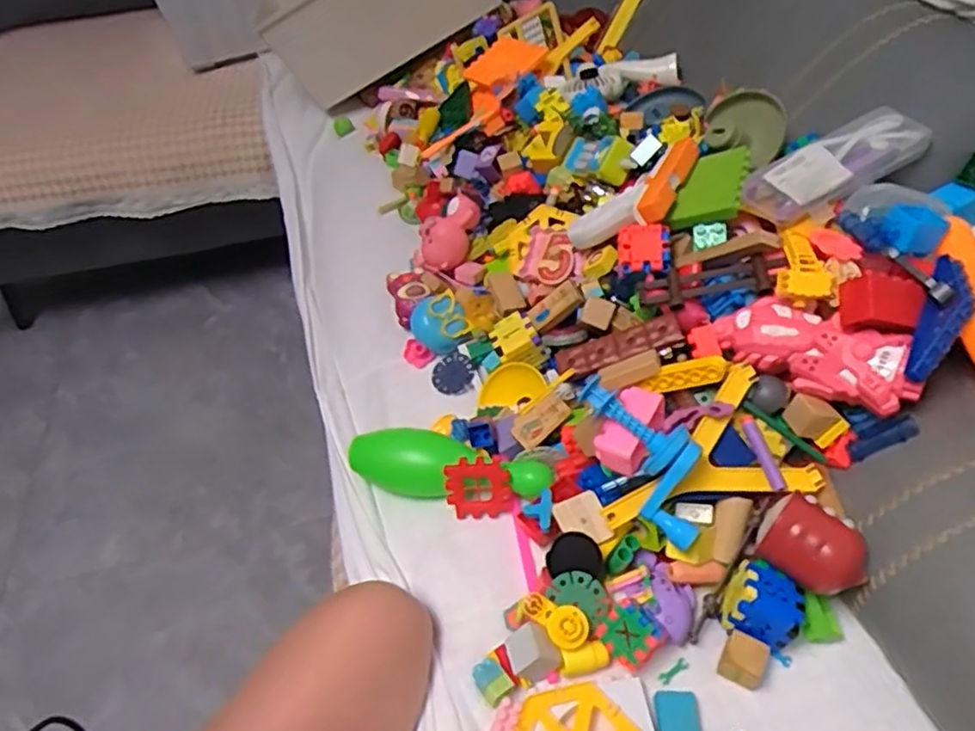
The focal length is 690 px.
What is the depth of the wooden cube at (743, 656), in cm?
55.4
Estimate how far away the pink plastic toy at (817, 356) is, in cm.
60.7
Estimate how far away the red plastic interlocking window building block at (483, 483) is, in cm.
66.3
